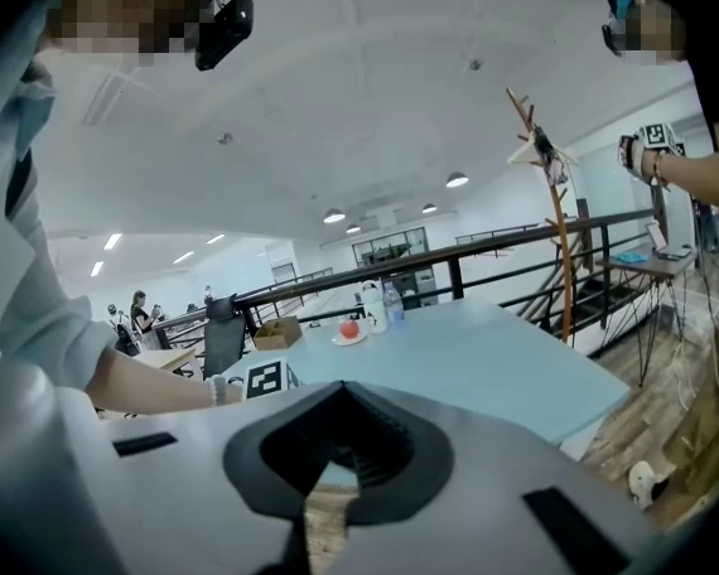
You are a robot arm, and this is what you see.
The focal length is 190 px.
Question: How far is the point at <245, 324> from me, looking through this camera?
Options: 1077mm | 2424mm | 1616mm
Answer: 1077mm

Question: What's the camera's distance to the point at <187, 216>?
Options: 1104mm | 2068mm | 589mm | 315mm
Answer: 2068mm

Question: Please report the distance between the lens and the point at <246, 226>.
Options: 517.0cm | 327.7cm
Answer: 327.7cm

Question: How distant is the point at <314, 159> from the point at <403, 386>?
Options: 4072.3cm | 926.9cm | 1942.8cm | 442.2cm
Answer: 442.2cm

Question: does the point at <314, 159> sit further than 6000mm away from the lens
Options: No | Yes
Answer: No

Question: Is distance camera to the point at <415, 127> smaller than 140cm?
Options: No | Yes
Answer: No

